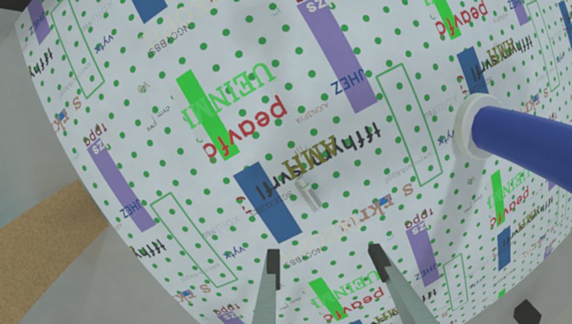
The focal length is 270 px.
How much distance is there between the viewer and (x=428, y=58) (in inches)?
10.91

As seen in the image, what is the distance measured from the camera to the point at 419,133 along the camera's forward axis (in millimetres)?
303

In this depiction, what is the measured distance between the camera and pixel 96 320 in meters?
1.545

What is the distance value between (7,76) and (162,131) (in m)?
1.867

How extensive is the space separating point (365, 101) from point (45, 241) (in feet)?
4.446

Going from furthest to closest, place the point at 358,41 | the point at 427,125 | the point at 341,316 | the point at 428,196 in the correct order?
the point at 341,316
the point at 428,196
the point at 427,125
the point at 358,41

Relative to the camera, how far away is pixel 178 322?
59.79 inches

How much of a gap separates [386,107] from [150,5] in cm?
30.3

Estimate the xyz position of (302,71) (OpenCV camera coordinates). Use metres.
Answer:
(0.018, -0.098, 0.279)

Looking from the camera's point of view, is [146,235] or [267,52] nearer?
[267,52]

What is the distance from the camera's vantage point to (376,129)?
300 mm

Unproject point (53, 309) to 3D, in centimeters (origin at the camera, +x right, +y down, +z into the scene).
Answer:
(-213.9, 135.7, 153.7)

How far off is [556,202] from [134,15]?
31.52 inches

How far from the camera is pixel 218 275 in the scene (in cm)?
35.1

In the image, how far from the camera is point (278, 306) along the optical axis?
0.371 metres

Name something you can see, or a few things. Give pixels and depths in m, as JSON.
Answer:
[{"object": "battery", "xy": [309, 192], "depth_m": 0.307}]

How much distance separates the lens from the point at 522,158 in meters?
0.198
